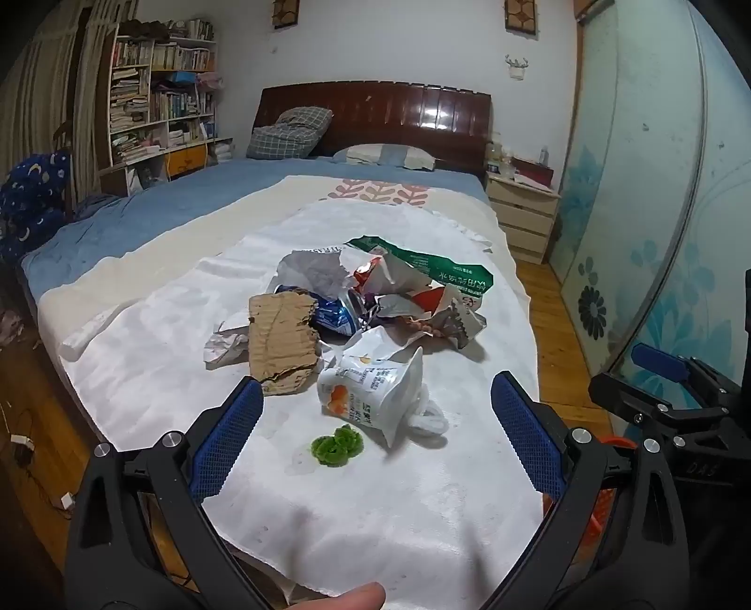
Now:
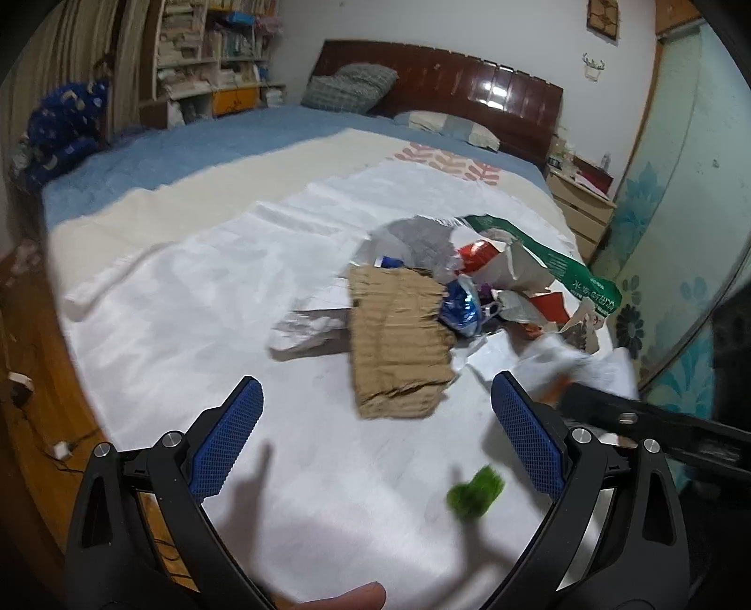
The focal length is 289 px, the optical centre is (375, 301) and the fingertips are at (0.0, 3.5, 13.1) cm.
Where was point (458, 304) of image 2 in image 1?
[334, 311]
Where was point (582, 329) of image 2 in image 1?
[454, 312]
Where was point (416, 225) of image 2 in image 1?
[300, 257]
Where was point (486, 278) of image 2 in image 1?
[372, 287]
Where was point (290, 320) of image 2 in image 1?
[213, 340]
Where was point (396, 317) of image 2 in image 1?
[279, 326]
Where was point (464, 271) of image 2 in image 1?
[357, 286]
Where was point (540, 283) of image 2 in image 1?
[418, 282]
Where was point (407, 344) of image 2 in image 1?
[286, 344]
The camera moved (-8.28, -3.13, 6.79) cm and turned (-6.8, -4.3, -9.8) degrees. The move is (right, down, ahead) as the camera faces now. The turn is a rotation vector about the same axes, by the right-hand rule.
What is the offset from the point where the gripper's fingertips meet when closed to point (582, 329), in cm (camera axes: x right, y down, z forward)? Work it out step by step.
Same point in image 1: (454, 312)
Lens distortion: too large to triangulate
Estimated depth ≈ 20.4 cm
Right of the camera ≈ 18.1 cm
Down from the camera ≈ 2.5 cm
Offset = (right, down, depth) − fingertips = (18.1, 2.5, 20.4) − (0.0, 3.5, 13.1) = (18.1, -1.0, 7.3) cm
Would the fingertips close on that exact spot? no
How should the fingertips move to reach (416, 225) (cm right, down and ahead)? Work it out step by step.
Same point in image 1: (300, 257)
Lens distortion: small
With the camera's turn undone = (300, 257) rotated by (6.8, 4.3, 9.8) degrees = (332, 212)
Disparity in x = 332 − 416 = -84 px
Pixels from centre = 332 − 375 = -43 px
Depth = (focal length × move right − pixels from centre × move ahead) ÷ disparity = (289 × (-8.28) − (-43) × 6.79) ÷ (-84) = (-2392.92 − (-291.97)) ÷ (-84) = -2100.95 ÷ (-84) = 25.0 cm
Right of the camera ≈ 3.7 cm
Down from the camera ≈ -6.7 cm
Offset = (right, down, depth) − fingertips = (3.7, -6.7, 25.0) − (0.0, 3.5, 13.1) = (3.7, -10.2, 11.9) cm
Would the fingertips close on that exact spot? no
